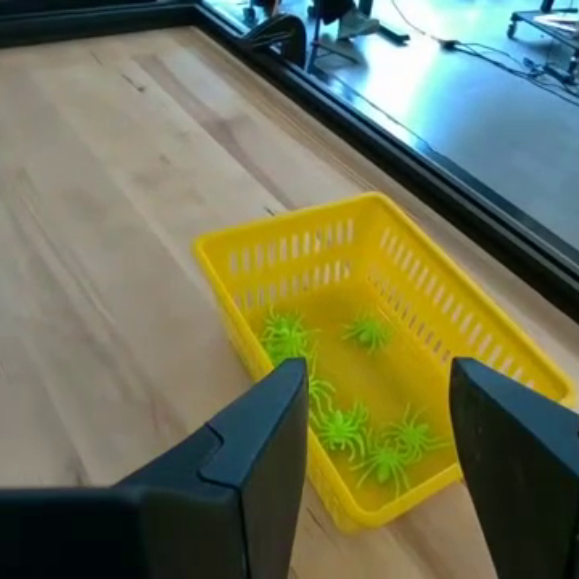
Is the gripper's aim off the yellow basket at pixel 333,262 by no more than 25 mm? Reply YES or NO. NO
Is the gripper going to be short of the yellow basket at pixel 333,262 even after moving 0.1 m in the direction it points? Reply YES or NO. YES
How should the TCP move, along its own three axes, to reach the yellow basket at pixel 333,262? left 15 mm, then down 36 mm, then forward 193 mm
